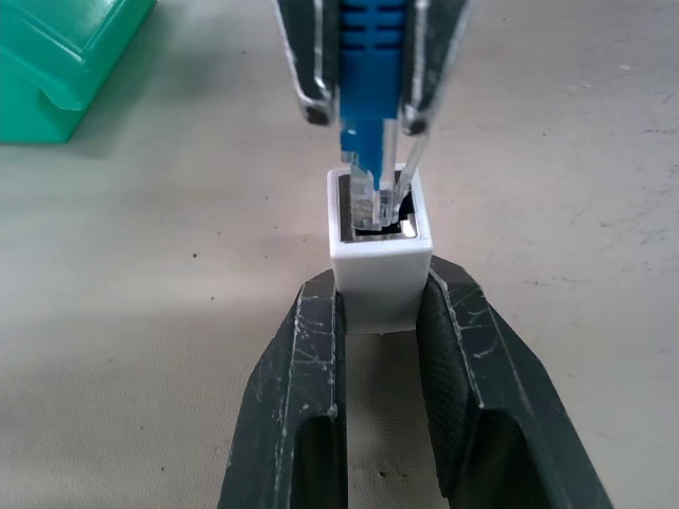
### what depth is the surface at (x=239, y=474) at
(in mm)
54

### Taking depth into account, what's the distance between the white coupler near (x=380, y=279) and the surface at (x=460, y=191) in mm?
49

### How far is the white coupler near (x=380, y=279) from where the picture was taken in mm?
81

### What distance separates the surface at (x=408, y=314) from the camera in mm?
92

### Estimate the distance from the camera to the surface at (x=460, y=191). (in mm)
116

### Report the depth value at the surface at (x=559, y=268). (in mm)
102

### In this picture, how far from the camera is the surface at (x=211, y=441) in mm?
87

